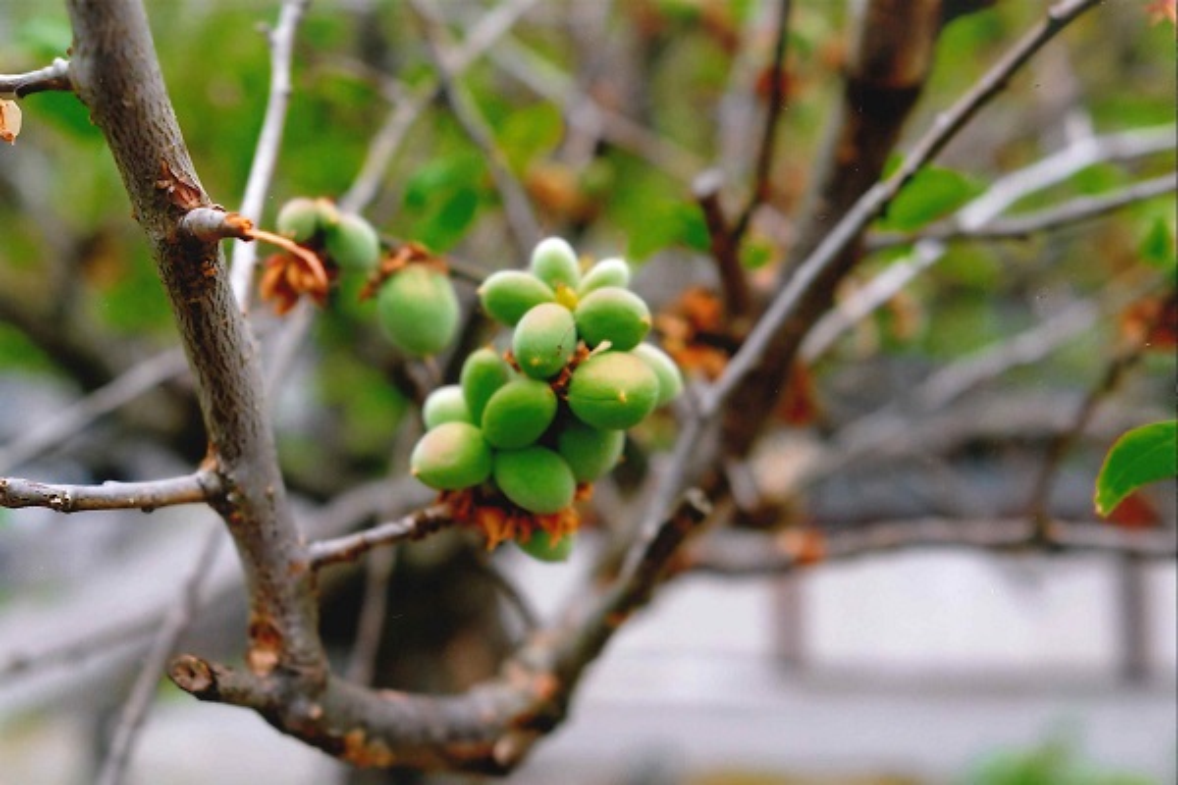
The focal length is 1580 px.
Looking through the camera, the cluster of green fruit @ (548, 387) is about 33.8 cm away.
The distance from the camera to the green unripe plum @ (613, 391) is 32.6 cm.
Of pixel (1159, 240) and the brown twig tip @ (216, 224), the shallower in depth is the brown twig tip @ (216, 224).
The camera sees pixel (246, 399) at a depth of 32.6 cm.
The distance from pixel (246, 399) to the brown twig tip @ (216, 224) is 4.9 cm.
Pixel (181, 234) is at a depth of 29.6 cm.
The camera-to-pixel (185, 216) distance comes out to 29.5 cm.
